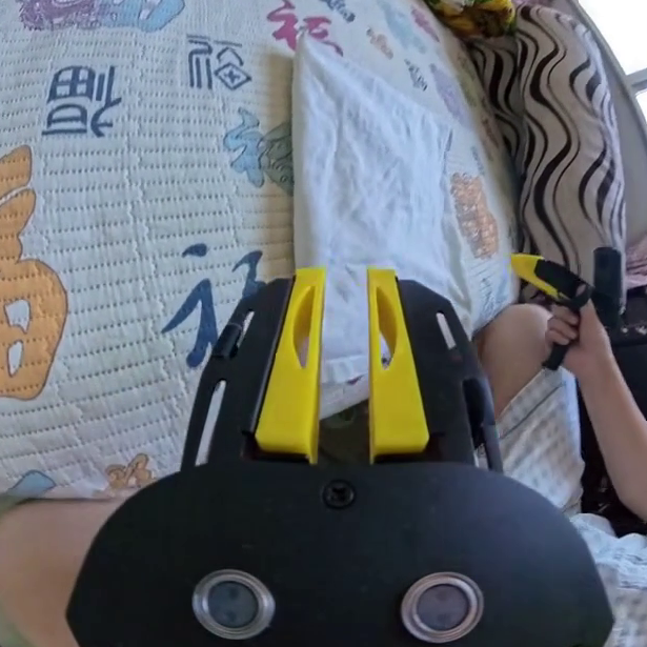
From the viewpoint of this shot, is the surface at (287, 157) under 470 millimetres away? Yes
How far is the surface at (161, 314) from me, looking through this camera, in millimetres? 177
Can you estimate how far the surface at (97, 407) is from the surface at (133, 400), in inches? 1
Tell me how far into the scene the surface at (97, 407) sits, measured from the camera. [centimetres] 15
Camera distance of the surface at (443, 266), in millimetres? 357
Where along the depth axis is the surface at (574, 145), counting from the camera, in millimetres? 443
